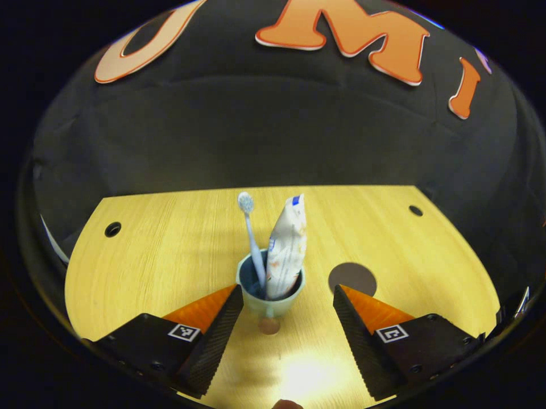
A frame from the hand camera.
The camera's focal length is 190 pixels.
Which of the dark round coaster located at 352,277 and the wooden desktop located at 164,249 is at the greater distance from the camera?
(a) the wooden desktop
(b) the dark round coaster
a
